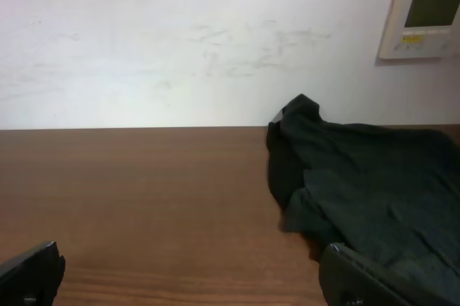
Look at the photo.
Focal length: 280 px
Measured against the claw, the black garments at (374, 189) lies right.
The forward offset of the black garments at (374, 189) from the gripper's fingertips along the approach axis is 9.5 in.
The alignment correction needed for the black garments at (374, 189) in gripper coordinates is 9.4 in to the right and 4.8 in down.
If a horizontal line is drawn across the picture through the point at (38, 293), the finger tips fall above it.
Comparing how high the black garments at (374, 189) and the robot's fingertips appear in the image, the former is higher.
